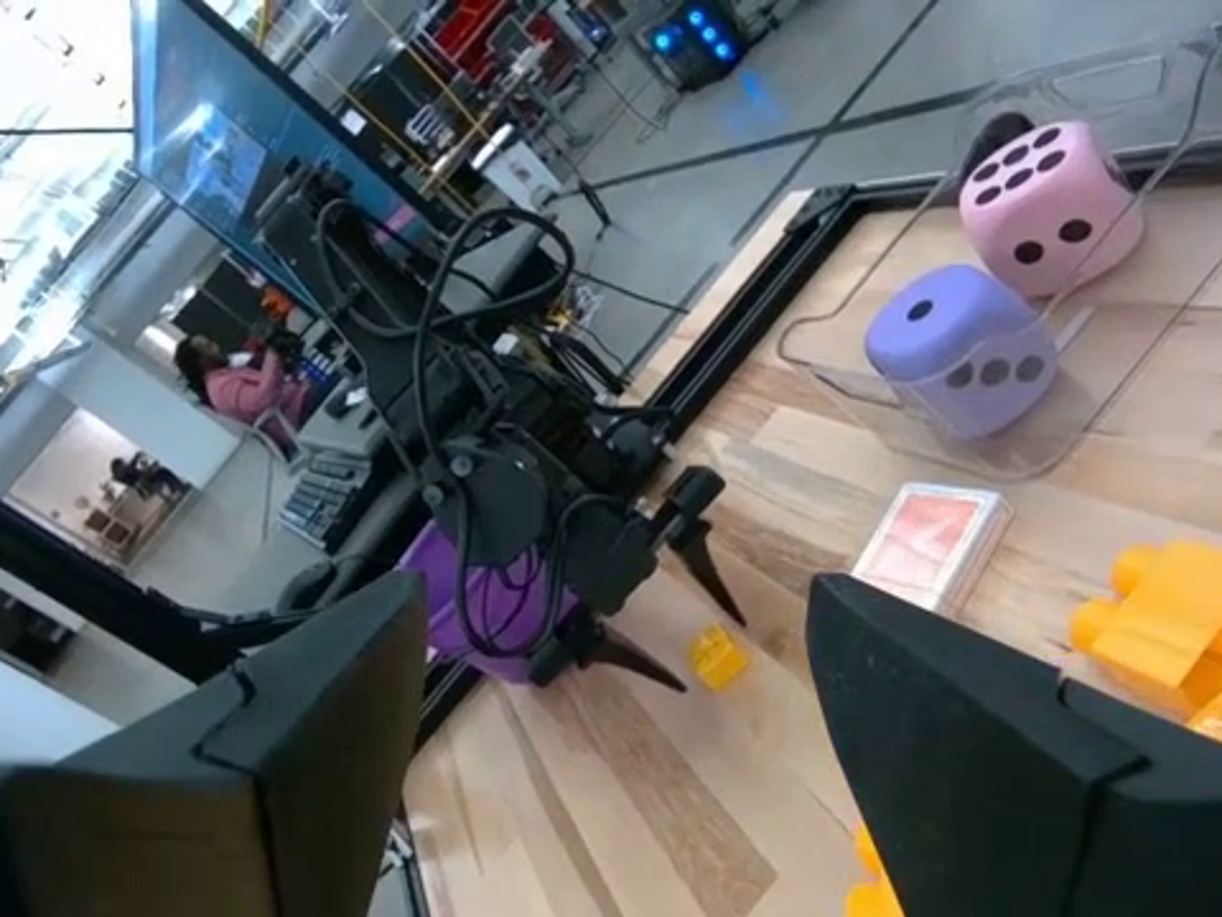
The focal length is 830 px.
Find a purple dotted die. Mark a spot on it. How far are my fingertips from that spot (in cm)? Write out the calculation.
Where the fingertips would meet: at (624, 602), depth ≈ 10.9 cm
Purple dotted die: at (958, 340), depth ≈ 47.8 cm
Ahead = object depth - fingertip depth = 47.8 - 10.9 = 36.9 cm
Right of the fingertips ≈ 22.9 cm
Down from the fingertips ≈ -8.8 cm
Distance = √(ahead² + right² + down²) = √(36.9² + 22.9² + (-8.8)²) = 44.3 cm
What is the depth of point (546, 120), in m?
5.52
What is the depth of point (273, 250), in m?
0.60
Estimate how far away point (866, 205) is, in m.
0.81
